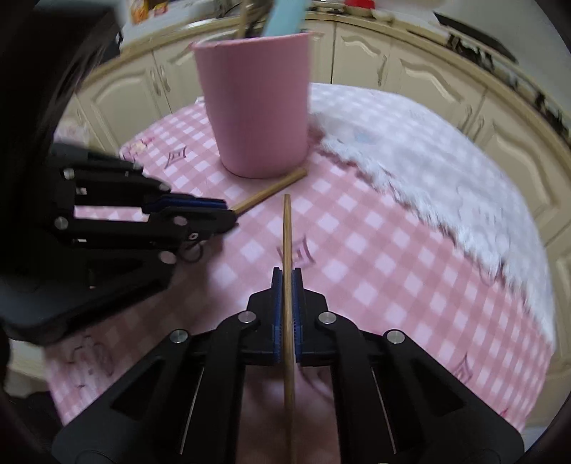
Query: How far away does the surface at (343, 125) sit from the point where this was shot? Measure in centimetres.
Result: It's 20.8cm away.
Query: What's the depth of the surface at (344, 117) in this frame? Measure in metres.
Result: About 0.220m from the camera.
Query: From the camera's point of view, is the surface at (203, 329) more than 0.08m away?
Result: Yes.
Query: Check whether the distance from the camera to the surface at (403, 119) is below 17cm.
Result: No.
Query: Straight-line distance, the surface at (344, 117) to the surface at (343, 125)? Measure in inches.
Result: It comes to 0.8in.
